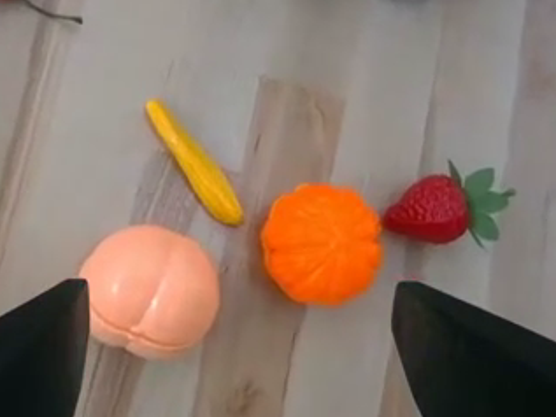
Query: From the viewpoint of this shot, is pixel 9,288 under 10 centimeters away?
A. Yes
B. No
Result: B
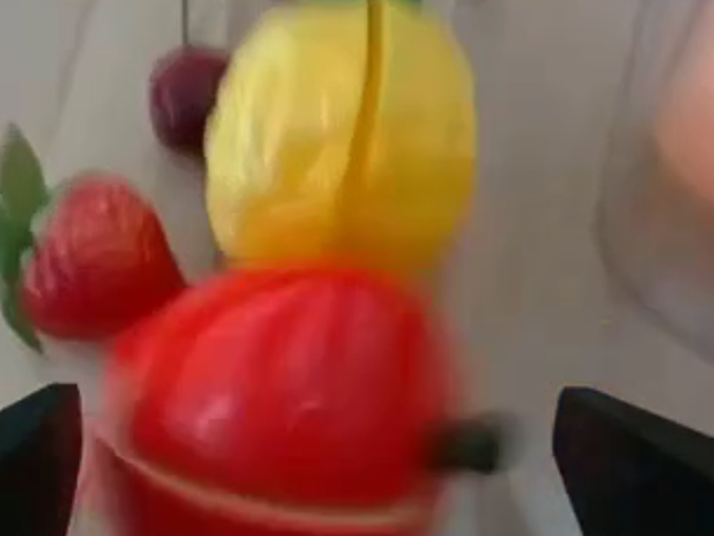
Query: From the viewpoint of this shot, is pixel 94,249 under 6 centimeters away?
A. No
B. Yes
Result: A
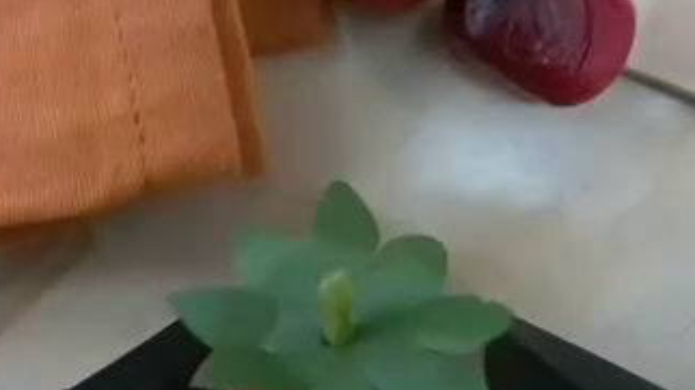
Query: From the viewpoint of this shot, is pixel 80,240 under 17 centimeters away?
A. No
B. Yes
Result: B
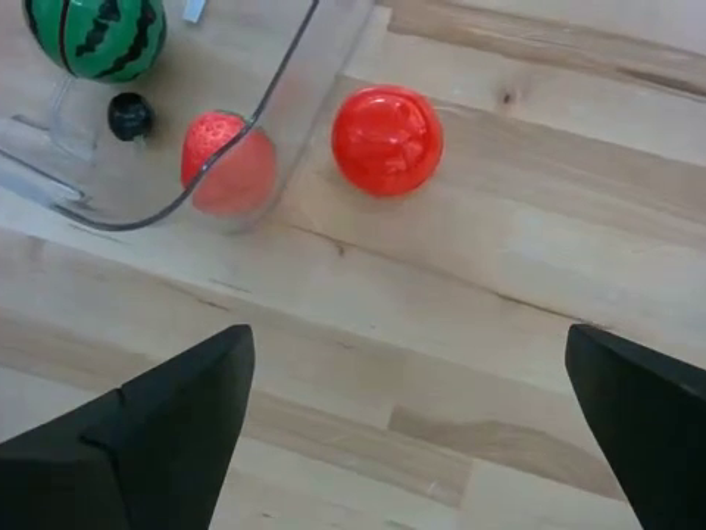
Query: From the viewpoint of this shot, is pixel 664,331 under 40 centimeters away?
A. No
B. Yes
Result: B
